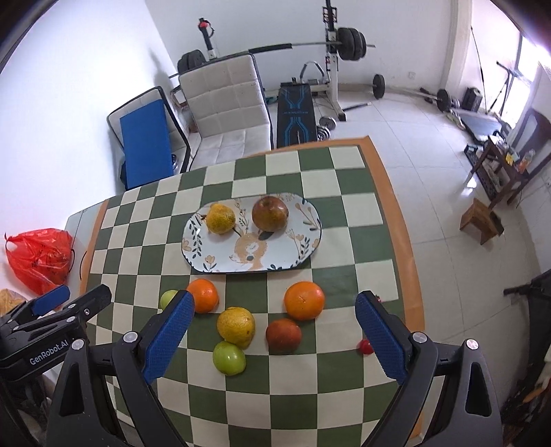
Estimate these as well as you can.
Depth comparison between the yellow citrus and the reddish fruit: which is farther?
yellow citrus
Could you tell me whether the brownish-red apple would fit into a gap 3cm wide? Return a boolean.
False
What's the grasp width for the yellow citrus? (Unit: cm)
5.9
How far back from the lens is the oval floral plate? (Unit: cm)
39.8
